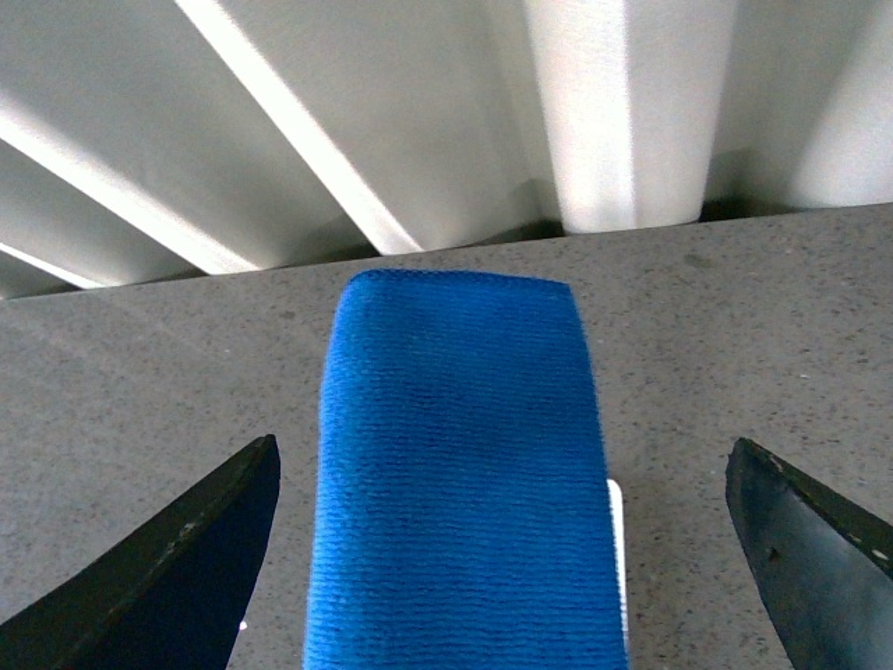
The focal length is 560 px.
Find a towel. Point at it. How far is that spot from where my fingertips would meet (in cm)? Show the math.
Where the fingertips would meet: pixel (495, 461), depth ≈ 10.2 cm
Towel: pixel (462, 475), depth ≈ 16.8 cm
Forward = object depth - fingertip depth = 16.8 - 10.2 = 6.6 cm
Right of the fingertips ≈ -0.4 cm
Down from the fingertips ≈ 1.8 cm
Distance = √(forward² + right² + down²) = √(6.6² + (-0.4)² + 1.8²) = 6.9 cm
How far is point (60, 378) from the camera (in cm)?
46.7
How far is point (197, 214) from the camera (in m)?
0.379
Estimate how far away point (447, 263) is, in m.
0.397
